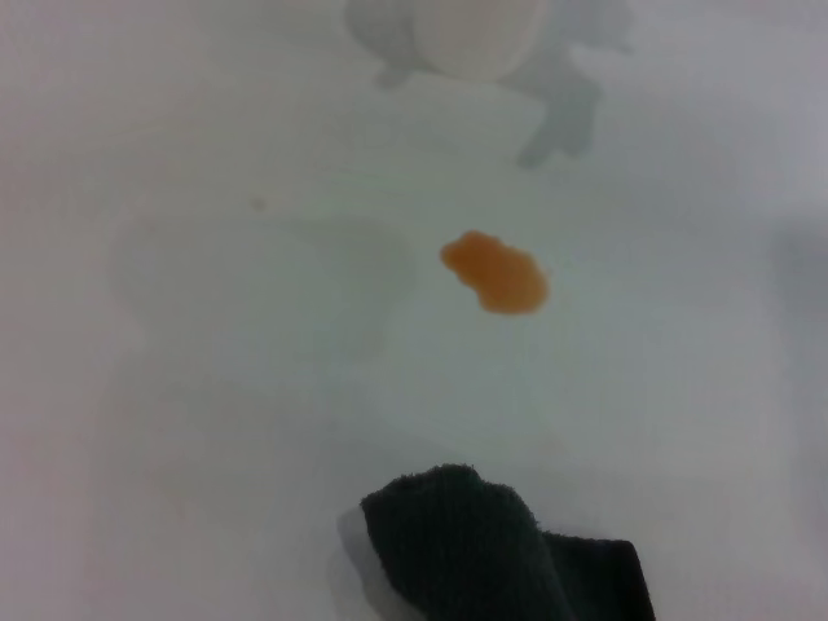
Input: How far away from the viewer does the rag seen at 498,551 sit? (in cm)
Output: 20.2 cm
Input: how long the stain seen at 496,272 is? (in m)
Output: 0.041 m
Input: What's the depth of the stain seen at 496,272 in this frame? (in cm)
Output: 29.5 cm
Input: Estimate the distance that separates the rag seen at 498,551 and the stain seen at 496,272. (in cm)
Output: 12.1 cm
